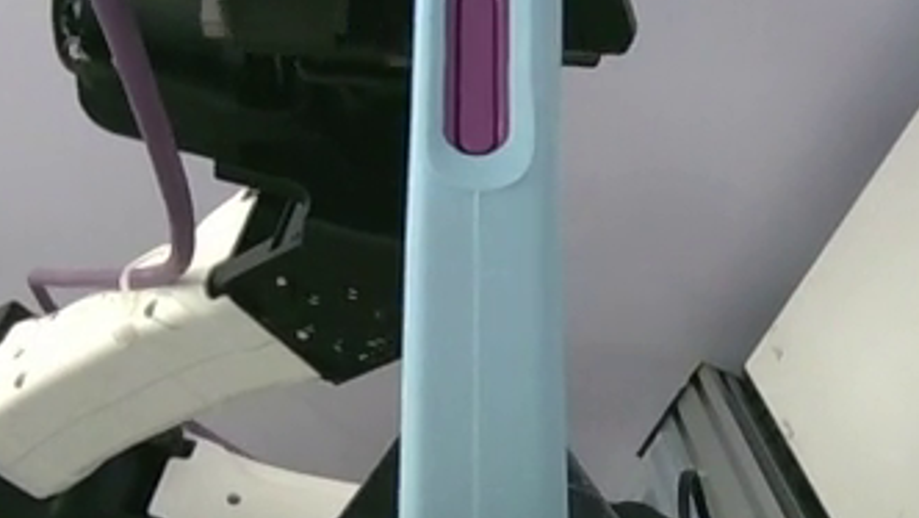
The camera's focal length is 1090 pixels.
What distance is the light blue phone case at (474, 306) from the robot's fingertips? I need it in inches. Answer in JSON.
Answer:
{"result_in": 2.6}
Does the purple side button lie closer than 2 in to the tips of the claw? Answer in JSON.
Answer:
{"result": false}
